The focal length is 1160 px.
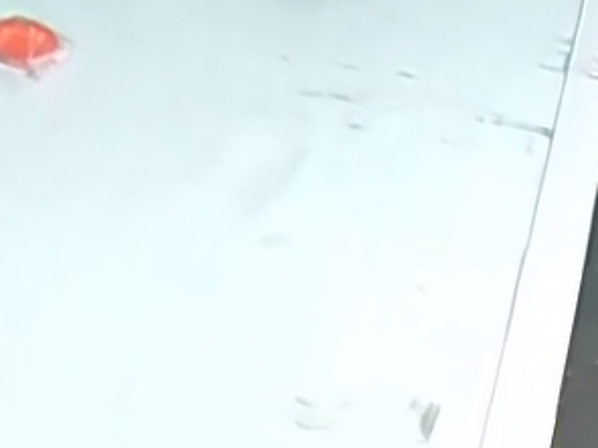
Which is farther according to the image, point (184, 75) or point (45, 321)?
point (184, 75)

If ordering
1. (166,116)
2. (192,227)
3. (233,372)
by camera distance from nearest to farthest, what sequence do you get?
(233,372) < (192,227) < (166,116)

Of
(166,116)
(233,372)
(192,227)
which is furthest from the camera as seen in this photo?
(166,116)

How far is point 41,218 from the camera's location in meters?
0.518

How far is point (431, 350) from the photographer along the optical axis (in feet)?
1.471

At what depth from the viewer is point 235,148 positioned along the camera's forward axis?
0.554 metres

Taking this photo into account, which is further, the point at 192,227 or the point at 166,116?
the point at 166,116

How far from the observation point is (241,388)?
0.450 m

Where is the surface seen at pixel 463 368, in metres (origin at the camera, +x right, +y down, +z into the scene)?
(0.063, 0.055, 0.439)

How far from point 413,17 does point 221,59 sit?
0.101 metres

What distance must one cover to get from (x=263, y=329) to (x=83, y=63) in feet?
0.693

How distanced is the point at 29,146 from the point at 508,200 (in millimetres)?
225

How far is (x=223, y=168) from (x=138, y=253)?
6.7 centimetres

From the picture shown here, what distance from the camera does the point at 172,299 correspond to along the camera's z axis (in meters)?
0.482

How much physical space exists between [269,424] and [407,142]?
6.64 inches

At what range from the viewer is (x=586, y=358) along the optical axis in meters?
1.243

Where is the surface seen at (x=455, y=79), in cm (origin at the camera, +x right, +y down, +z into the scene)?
(7.7, -7.1, 56.9)

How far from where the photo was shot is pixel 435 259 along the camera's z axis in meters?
0.487

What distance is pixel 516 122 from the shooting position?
1.808 ft

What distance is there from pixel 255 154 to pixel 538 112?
0.137m

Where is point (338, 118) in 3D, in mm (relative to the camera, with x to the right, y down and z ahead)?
(19, -51, 560)

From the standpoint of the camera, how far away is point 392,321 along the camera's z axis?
0.458m
